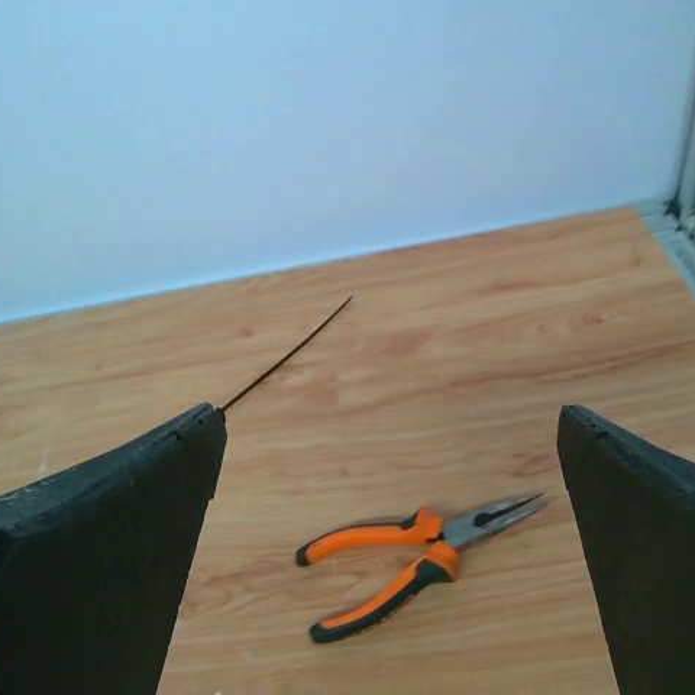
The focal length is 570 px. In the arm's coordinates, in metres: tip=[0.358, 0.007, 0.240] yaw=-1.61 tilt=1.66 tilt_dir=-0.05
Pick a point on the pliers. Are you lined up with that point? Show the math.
Pliers: pixel (449, 536)
Going straight down, the gripper lands at: (457, 674)
Gap right in the picture ~ 0.002 m
Gap up in the picture ~ 0.071 m
Picture right, in the arm's axes = (cos(yaw), sin(yaw)) = (cos(-1.61), sin(-1.61)) = (-0.039, -0.999)
Picture up, in the arm's axes = (-sin(yaw), cos(yaw)) = (0.999, -0.039)
Move = gap right * picture right + gap up * picture up = 0.002 * (-0.039, -0.999) + 0.071 * (0.999, -0.039) = (0.071, -0.005) m
Goal = tip + move = (0.358, 0.007) + (0.071, -0.005) = (0.429, 0.002) m
Distance to move = sqrt(0.071**2 + (-0.005)**2) = 0.071 m
Lined up (within 0.02 m)? 0.071 >= 0.02, so no
